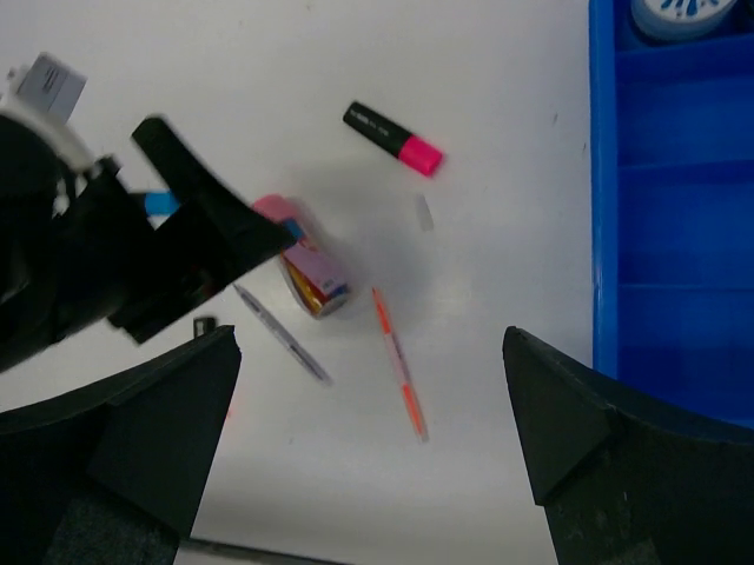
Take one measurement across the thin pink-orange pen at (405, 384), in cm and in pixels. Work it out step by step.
Physical size ≈ 14.4 cm
Edges: (375, 289), (424, 440)
Size in the image = √((424 − 375)² + (440 − 289)²) = 159 px
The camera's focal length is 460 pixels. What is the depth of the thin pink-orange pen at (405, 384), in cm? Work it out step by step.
Depth = focal length × physical size ÷ size in the image = 460 × 14.4 ÷ 159 = 41.7 cm
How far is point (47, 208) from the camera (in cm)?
17.0
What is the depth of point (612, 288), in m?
0.297
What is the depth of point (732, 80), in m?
0.350
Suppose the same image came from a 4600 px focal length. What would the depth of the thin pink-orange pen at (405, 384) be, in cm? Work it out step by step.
Depth = focal length × physical size ÷ size in the image = 4600 × 14.4 ÷ 159 = 416.6 cm
